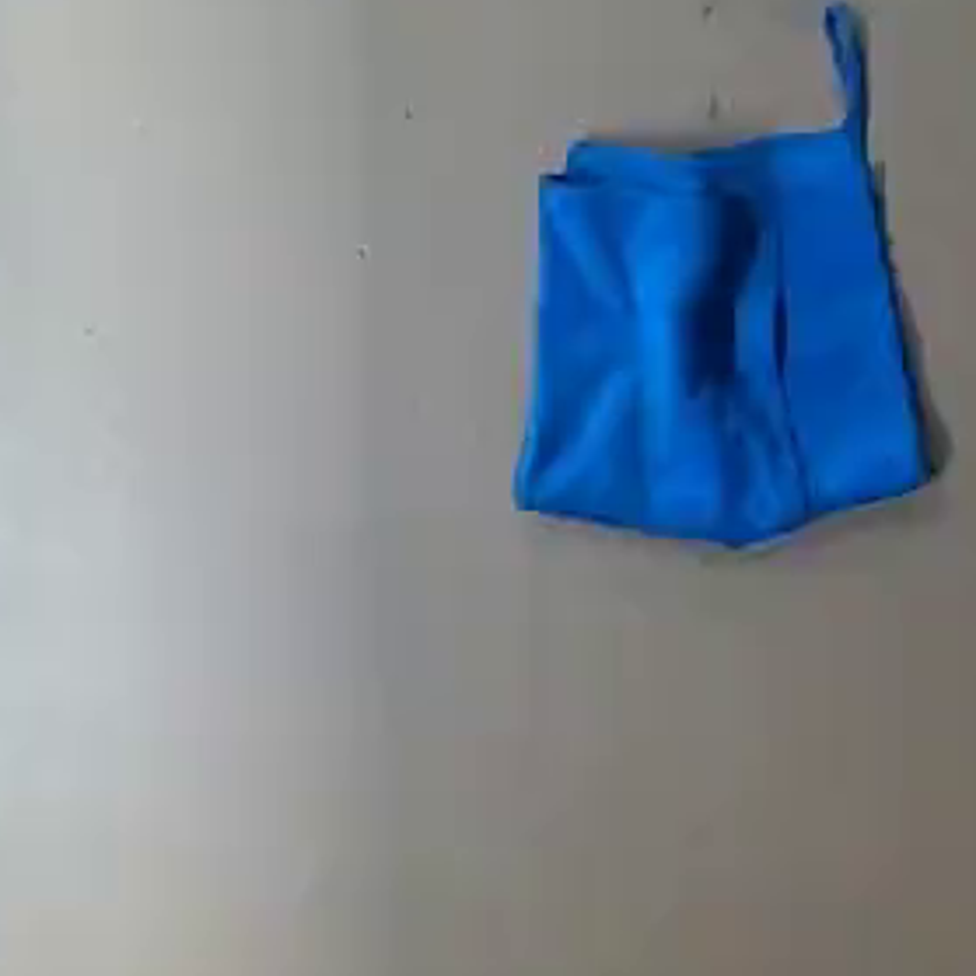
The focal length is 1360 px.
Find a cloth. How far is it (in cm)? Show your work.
Location: (722, 386)
Opposite edges: (541, 312), (887, 260)
Size in the image = sqrt((887 - 541)**2 + (312 - 260)**2) = 350 px
True size ~ 13.7 cm
Depth = focal length * true size / size in the image = 1360 * 13.7 / 350 = 53.2 cm
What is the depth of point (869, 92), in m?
0.52
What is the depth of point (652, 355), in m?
0.52
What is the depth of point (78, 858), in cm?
59.8
